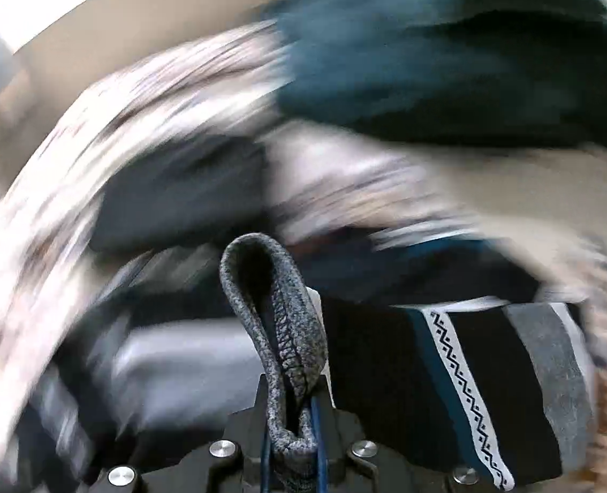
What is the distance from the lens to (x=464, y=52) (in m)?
0.40

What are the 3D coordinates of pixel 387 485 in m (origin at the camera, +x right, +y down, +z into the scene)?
(0.019, 0.050, 0.055)

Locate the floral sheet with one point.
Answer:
(27,257)

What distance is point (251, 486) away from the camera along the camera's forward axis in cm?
6.0

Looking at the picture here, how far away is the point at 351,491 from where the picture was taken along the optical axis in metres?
0.06

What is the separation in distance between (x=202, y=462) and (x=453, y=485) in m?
0.06

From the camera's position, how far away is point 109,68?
4.016 ft

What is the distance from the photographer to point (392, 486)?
55 mm

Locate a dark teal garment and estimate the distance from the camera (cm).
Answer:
[455,54], 40.3 cm

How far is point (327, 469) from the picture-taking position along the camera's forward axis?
6.4 cm

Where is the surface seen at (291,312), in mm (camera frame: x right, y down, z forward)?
(-4, 22, 109)

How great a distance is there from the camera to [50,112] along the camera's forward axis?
132.0cm

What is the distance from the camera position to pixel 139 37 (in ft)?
3.73
